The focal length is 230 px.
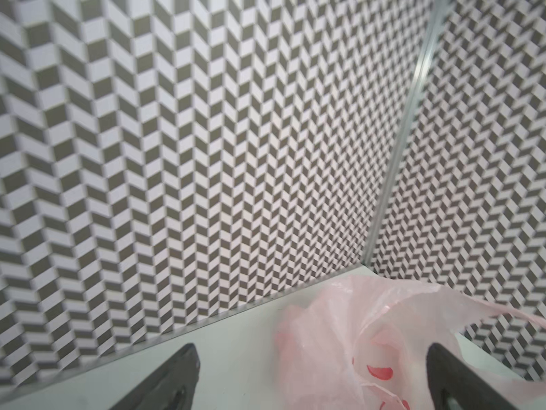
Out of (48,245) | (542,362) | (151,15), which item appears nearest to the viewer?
(151,15)

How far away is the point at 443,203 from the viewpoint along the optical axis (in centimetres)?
63.4

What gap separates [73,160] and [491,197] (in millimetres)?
872

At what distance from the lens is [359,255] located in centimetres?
83.5

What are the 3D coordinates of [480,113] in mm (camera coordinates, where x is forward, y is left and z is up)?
(549, -544, 227)

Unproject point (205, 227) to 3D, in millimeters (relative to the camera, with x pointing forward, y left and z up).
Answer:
(487, 134, -45)

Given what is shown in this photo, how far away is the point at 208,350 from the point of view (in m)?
0.481

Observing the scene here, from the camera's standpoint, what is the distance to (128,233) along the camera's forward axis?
0.424 meters

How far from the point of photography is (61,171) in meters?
0.357

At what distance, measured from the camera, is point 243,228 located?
53.4cm

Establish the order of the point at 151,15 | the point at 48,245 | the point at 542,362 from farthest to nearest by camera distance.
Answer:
the point at 542,362 → the point at 48,245 → the point at 151,15

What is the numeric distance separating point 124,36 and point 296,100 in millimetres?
292

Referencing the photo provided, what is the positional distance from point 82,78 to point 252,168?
27.1 cm

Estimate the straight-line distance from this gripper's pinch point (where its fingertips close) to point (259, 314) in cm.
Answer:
52.8

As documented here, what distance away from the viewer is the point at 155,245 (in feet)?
1.483

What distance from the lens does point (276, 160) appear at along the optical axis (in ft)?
1.714

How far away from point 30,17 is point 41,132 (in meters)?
0.114

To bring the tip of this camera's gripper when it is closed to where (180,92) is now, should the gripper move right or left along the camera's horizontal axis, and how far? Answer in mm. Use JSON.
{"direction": "left", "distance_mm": 153}

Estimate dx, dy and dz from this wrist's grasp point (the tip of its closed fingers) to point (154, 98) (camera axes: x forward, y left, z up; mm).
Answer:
(288, 186, 204)

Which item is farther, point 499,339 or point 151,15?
point 499,339

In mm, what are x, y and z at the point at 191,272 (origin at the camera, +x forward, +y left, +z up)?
(504, 170, -138)

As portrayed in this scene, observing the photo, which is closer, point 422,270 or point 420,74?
point 420,74

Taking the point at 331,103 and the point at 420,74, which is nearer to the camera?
the point at 331,103

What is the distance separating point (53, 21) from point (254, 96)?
10.14 inches

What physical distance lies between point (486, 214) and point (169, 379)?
778 millimetres

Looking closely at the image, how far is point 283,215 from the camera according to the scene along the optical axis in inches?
22.94

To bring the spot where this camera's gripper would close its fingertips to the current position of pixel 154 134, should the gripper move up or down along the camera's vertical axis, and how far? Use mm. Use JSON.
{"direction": "up", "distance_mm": 158}
